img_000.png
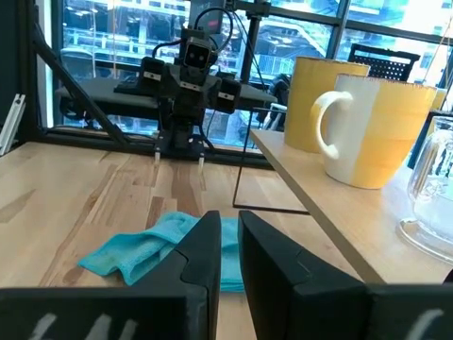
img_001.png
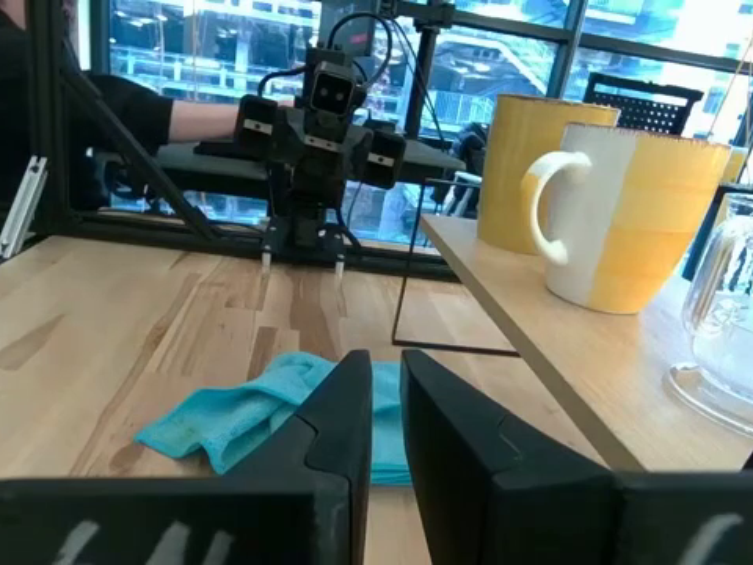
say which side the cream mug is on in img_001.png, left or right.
right
